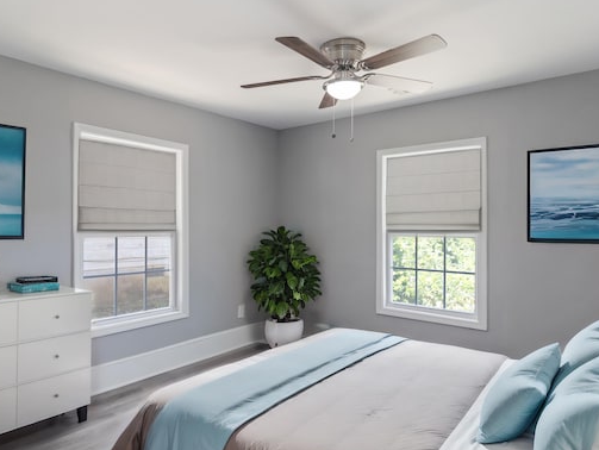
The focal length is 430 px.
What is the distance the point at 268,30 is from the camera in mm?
2647

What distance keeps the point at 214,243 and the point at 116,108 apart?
5.21 ft

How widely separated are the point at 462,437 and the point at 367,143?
334 cm

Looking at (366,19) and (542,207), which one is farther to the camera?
(542,207)

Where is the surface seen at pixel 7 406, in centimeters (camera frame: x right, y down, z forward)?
(-180, 113, 273)

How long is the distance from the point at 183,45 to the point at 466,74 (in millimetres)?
2103

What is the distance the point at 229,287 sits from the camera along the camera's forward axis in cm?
473

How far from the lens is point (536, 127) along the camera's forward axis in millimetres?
3392

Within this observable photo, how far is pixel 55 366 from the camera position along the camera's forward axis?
2.96 metres

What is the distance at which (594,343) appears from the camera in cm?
171

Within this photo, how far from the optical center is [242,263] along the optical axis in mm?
4872

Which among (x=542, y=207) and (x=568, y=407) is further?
(x=542, y=207)

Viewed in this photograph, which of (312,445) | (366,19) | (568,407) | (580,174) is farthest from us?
(580,174)

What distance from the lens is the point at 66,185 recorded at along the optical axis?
3.48 m

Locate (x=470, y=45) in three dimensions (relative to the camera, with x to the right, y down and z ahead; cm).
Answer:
(114, -119, 278)

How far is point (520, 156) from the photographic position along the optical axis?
3468 millimetres

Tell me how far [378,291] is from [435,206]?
3.43 ft

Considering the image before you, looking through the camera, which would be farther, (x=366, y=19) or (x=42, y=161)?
(x=42, y=161)

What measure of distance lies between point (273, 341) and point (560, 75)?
3625 millimetres

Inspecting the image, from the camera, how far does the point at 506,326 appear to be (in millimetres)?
3534

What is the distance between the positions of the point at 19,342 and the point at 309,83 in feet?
9.14

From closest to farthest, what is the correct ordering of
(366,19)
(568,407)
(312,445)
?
(568,407), (312,445), (366,19)

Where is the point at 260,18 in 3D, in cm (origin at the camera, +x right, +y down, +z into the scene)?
(-22, -119, 251)
